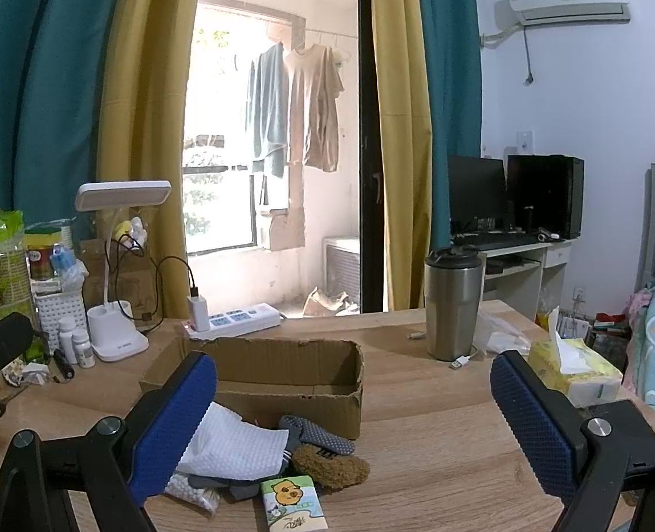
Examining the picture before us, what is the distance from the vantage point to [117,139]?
653 millimetres

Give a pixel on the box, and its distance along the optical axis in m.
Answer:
[267,381], 0.472 m

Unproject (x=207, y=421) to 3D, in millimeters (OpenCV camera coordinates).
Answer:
(-114, 146, 295)

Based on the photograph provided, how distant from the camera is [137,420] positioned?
0.237ft

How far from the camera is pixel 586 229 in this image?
1.675 metres

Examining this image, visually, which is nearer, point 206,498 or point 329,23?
point 206,498

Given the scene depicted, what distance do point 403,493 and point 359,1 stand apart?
1698mm

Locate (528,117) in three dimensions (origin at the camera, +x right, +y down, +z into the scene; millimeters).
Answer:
(1270, -948, 1833)

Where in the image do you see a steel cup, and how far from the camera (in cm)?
(452,304), 48.5 cm

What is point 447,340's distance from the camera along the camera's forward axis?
1.648 ft

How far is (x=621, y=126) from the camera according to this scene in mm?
1379

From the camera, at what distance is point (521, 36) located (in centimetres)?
171.3

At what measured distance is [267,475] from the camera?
0.266 m

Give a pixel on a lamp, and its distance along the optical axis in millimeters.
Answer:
[117, 335], 555 millimeters

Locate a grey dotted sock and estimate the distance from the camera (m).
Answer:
[321, 435], 0.317 m

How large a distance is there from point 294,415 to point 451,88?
1704 mm

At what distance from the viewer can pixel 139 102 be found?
0.690 metres

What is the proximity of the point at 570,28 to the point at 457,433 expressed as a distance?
7.996ft

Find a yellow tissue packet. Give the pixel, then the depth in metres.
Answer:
[575,369], 0.325 metres

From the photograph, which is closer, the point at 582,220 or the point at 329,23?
the point at 329,23

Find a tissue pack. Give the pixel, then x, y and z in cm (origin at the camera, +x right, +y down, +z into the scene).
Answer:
(296, 509), at (-2.9, 20.0, 23.8)

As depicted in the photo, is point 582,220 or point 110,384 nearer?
point 110,384

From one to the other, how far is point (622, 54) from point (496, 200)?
1306mm
